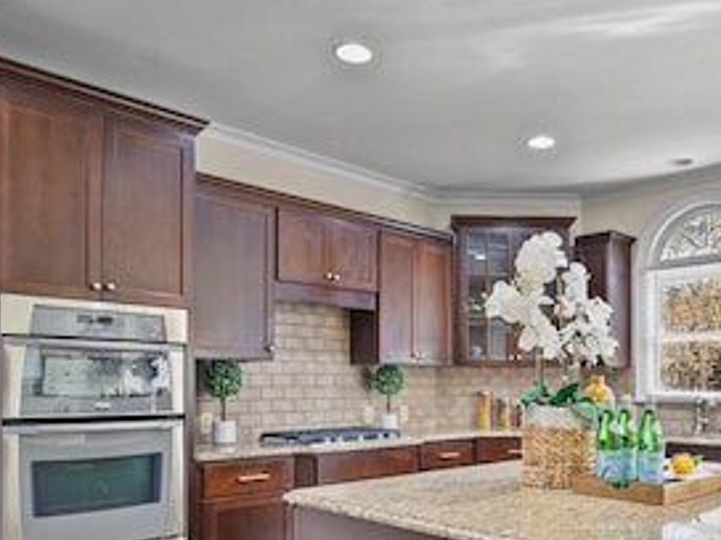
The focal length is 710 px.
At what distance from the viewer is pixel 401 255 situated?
4.87 m

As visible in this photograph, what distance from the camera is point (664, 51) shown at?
10.1 feet

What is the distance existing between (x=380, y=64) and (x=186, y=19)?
81 cm

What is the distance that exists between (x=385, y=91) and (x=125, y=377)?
1.81 m

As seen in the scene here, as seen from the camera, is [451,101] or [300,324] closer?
[451,101]

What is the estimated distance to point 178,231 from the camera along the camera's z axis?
3516 mm

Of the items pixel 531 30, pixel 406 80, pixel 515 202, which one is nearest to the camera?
pixel 531 30

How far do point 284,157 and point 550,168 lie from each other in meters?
1.72

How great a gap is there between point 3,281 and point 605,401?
2.29 m

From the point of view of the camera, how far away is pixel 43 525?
2.91 meters

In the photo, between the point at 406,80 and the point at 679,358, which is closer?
the point at 406,80

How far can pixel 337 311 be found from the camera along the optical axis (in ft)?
16.0

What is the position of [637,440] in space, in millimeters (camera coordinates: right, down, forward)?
(819, 500, 1936)

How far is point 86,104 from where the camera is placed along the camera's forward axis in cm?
329

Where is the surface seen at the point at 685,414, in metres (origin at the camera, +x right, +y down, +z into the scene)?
(2.31, 1.01, 4.64)

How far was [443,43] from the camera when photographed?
10.4 feet

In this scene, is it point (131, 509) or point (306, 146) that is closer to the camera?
point (131, 509)

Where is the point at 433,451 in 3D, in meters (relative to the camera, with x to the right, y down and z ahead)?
(0.48, 1.16, 4.35)

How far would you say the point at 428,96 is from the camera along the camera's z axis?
3714 millimetres

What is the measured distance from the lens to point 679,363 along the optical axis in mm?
4768

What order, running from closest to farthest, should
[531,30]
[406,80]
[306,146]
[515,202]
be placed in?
1. [531,30]
2. [406,80]
3. [306,146]
4. [515,202]

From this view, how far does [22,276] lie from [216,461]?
1161 millimetres

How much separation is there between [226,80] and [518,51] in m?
1.40
